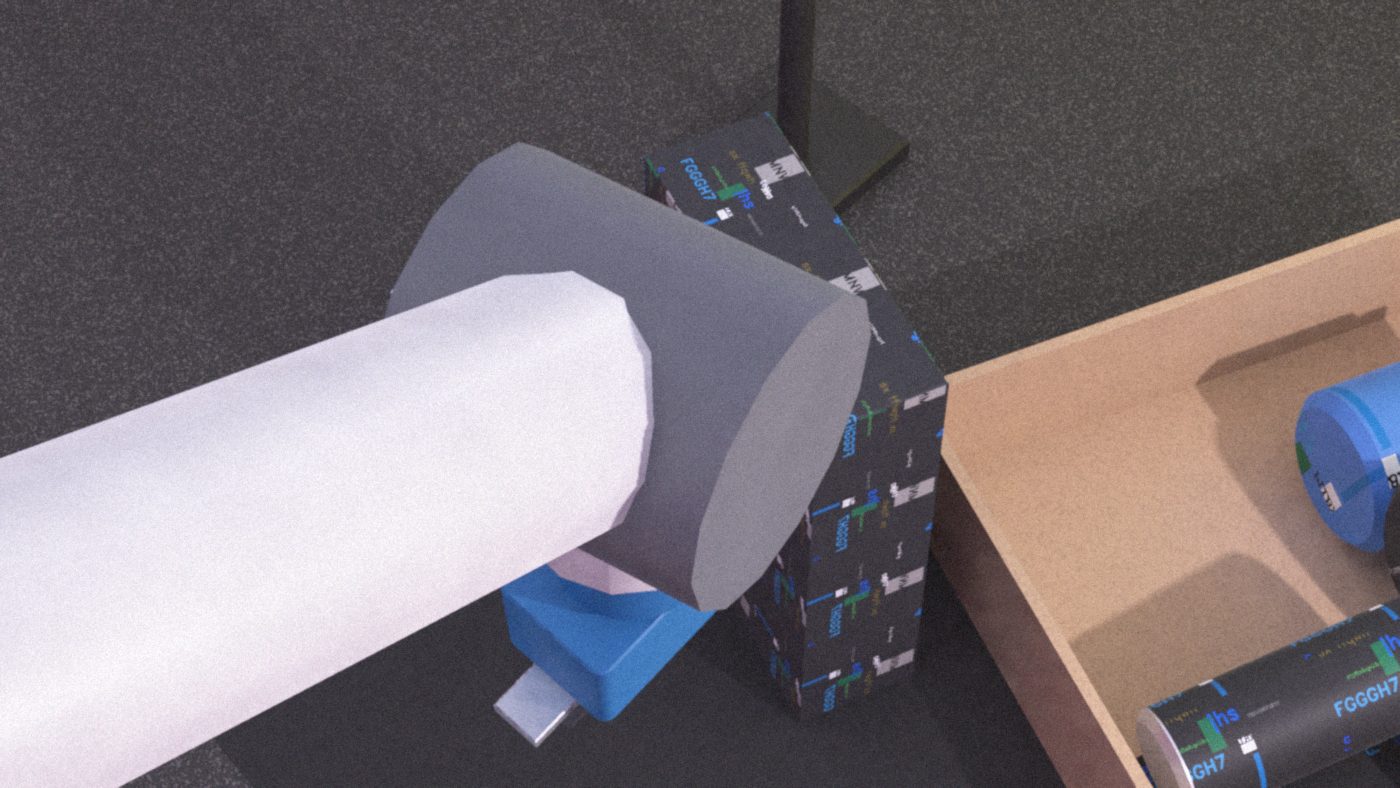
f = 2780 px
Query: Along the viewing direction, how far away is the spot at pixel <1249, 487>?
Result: 1.32 m
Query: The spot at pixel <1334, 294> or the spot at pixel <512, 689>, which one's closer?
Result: the spot at pixel <512, 689>
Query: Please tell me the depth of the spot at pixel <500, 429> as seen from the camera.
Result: 0.56 m
